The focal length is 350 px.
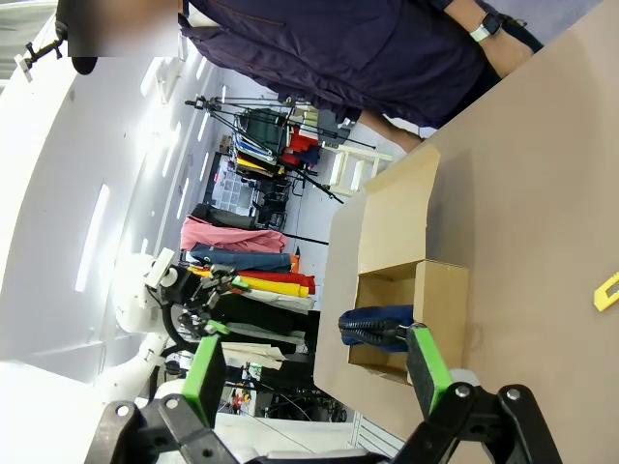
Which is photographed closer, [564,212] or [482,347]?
[564,212]

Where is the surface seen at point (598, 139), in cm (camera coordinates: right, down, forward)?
(32.6, -11.2, 28.9)

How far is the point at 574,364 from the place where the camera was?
0.281 metres

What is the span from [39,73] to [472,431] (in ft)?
8.343

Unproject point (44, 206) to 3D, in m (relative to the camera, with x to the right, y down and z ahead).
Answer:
(-1.923, -0.236, 2.028)

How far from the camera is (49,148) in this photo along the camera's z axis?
1924 mm

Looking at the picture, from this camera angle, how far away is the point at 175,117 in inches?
196.91

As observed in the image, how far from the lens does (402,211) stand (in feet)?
1.907

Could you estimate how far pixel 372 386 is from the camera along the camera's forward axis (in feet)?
2.329

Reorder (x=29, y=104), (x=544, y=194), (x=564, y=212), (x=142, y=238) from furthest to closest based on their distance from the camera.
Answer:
(x=142, y=238) > (x=29, y=104) > (x=544, y=194) > (x=564, y=212)

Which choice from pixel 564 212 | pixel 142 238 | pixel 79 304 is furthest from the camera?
pixel 142 238

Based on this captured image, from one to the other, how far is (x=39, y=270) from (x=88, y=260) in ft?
3.378

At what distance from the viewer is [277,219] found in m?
6.133

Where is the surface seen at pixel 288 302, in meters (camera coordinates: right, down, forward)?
(-0.128, 0.379, 2.081)

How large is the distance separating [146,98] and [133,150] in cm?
66.4

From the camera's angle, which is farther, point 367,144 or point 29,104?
point 367,144

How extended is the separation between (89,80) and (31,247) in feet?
4.521

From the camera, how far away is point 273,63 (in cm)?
63.6

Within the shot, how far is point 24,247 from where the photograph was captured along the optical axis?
1820mm

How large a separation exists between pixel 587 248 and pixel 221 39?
27.50 inches

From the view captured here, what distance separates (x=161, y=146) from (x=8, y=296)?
143.48 inches

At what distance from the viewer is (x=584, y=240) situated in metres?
0.302
